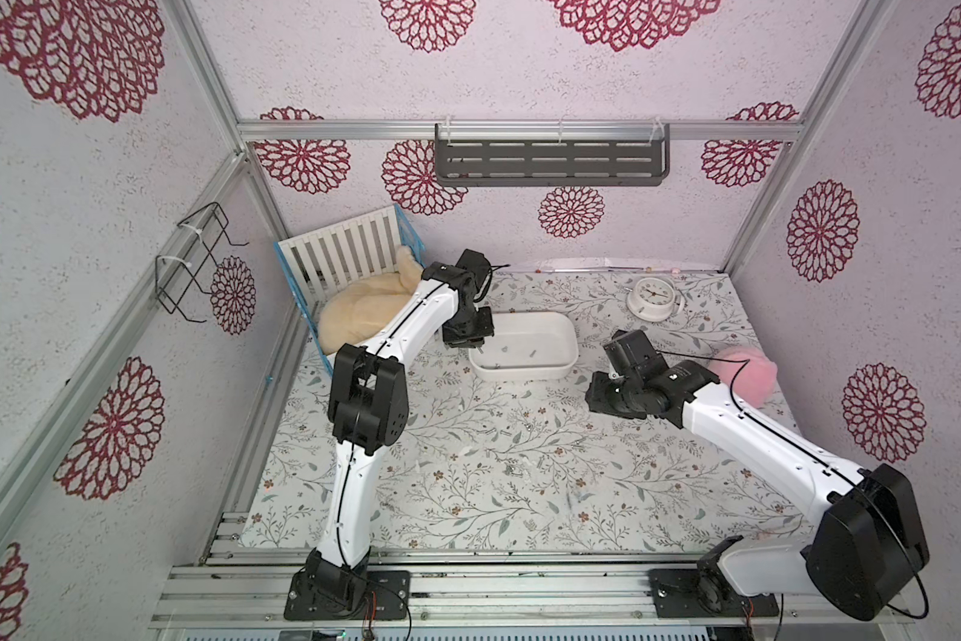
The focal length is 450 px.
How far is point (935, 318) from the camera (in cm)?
69.4
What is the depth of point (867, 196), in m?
0.82
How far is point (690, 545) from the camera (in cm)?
80.8
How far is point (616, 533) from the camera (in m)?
0.82
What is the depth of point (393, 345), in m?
0.60
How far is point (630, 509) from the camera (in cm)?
84.6
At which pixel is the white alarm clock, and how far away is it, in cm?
(652, 298), 112.9 cm
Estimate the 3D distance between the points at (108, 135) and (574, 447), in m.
0.94
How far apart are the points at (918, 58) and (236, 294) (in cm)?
131.4
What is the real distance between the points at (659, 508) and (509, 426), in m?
0.32
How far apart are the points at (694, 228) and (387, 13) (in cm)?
86.5
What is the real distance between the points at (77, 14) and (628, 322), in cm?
112.6
